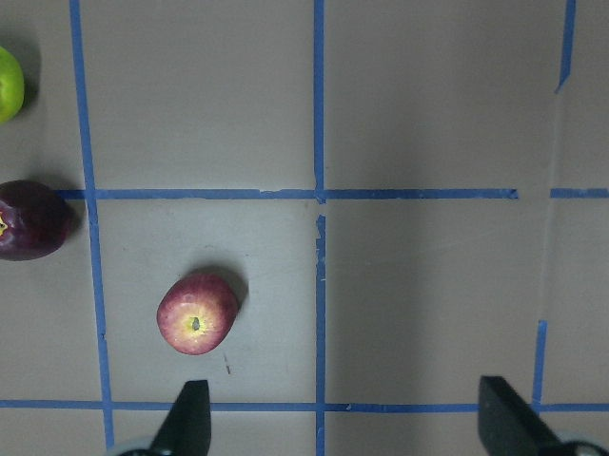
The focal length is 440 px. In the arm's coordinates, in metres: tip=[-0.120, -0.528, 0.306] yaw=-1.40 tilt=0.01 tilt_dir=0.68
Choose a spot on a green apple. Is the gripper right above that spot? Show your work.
Green apple: at (11, 75)
Spot straight below the gripper: (323, 254)
Offset right in the picture ≈ -0.286 m
Offset up in the picture ≈ 0.180 m
Picture right, in the arm's axes = (cos(yaw), sin(yaw)) = (cos(-1.40), sin(-1.40)) = (0.170, -0.985)
Picture up, in the arm's axes = (-sin(yaw), cos(yaw)) = (0.985, 0.170)
Move = offset right × picture right + offset up × picture up = -0.286 × (0.170, -0.985) + 0.180 × (0.985, 0.170) = (0.129, 0.312) m
Target = tip + move = (-0.120, -0.528) + (0.129, 0.312) = (0.009, -0.216) m
Length of the move = √(0.129² + 0.312²) = 0.338 m
Lined up (within 0.02 m)? 0.338 ≥ 0.02, so no
